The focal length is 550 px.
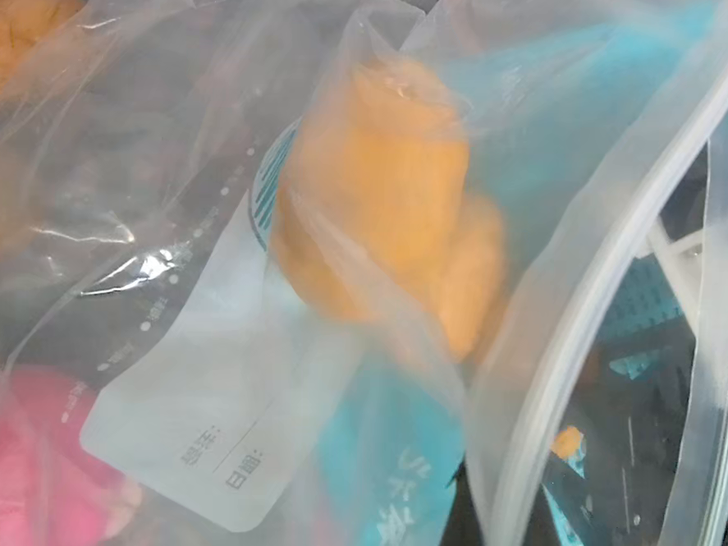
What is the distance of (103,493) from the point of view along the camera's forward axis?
28.5 cm

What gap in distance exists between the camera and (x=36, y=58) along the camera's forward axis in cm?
32.4

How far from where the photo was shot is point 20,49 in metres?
0.321

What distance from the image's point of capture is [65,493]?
283 millimetres
